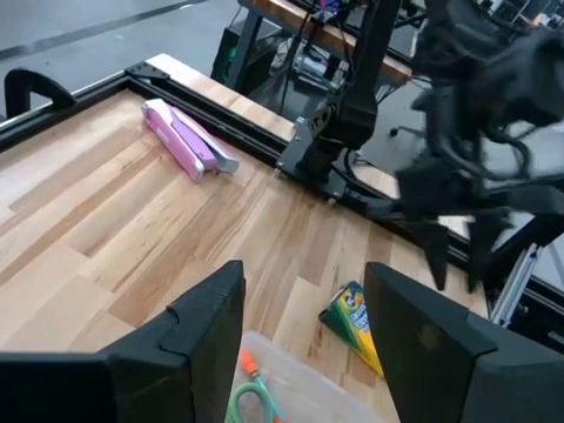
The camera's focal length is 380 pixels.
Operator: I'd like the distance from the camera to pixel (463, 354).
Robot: 6.0 centimeters.
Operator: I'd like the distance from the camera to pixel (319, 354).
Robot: 45.3 centimeters.
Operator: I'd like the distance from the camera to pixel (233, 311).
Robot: 8.4 centimeters.
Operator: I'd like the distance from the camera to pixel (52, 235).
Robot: 42.6 centimeters.
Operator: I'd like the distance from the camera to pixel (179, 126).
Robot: 60.8 centimeters.
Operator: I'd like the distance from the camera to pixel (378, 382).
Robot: 45.7 centimeters.
